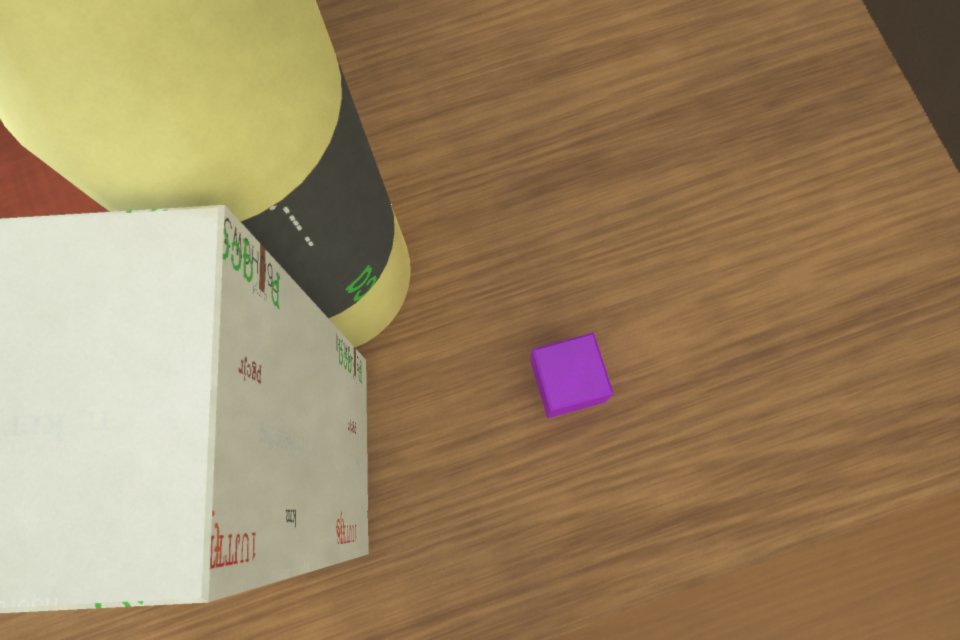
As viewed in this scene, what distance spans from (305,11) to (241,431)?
7.5 cm

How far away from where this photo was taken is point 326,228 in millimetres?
170

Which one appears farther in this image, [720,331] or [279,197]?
[720,331]

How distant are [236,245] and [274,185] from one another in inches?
0.66

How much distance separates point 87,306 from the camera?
0.399 ft

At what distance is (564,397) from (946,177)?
0.168 metres

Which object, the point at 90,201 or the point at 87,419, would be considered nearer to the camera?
the point at 87,419

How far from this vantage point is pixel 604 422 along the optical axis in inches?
9.80

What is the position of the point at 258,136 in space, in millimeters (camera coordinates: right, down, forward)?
(-38, -32, 127)

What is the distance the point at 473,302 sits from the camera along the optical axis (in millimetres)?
261

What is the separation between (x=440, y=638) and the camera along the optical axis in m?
0.233

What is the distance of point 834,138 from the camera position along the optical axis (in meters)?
0.273

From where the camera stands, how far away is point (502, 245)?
0.267 m

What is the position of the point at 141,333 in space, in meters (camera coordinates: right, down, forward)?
(-0.056, 0.002, 0.120)

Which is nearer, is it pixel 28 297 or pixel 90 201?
pixel 28 297

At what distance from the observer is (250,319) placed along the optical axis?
0.136 m

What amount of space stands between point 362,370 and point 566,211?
0.094 metres
